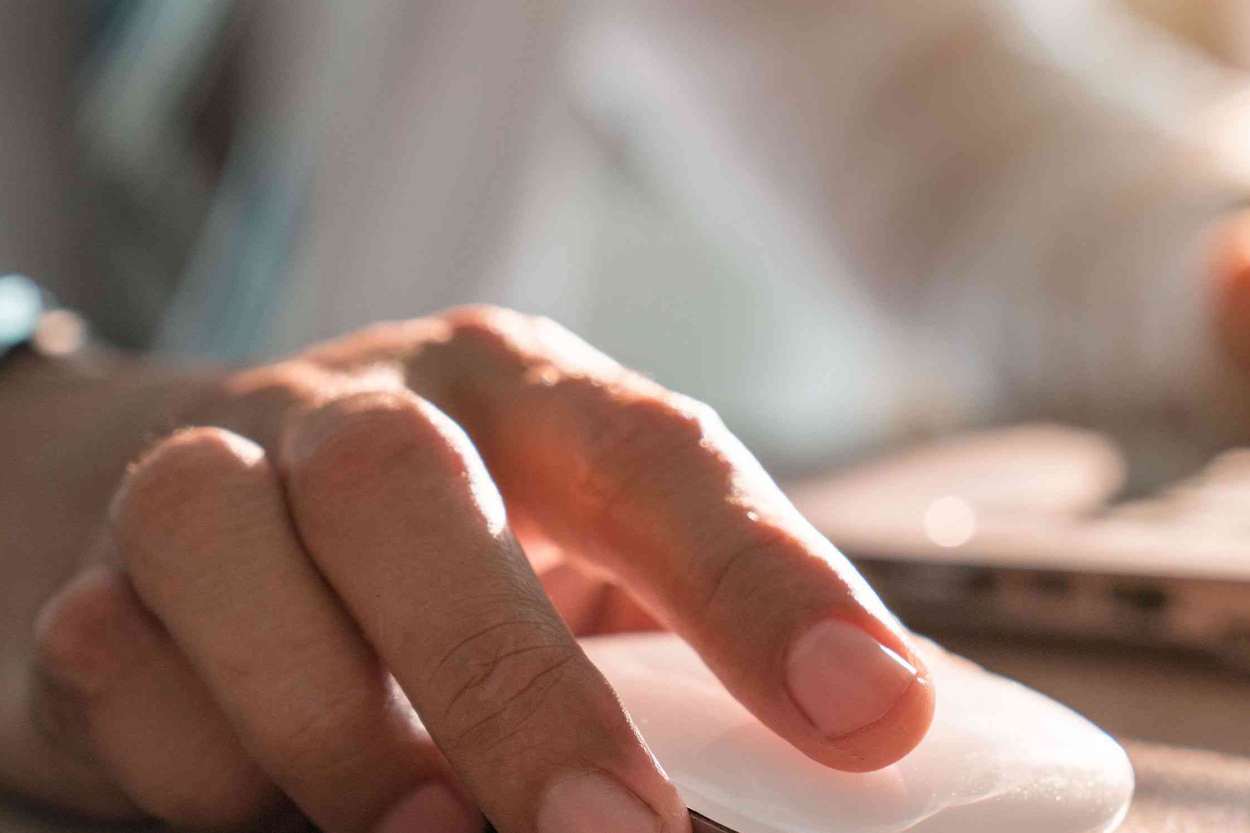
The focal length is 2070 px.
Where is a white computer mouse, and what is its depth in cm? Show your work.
Position in the image: (890, 812)
Edges: (648, 743), (1128, 807)
Apparent size = sqrt((1128 - 648)**2 + (807 - 743)**2) = 484 px
Physical size ~ 6.0 cm
Depth = focal length * physical size / apparent size = 2070 * 6.0 / 484 = 25.7 cm
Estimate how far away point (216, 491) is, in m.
0.291
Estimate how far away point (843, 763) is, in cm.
25.7
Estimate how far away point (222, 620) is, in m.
0.282
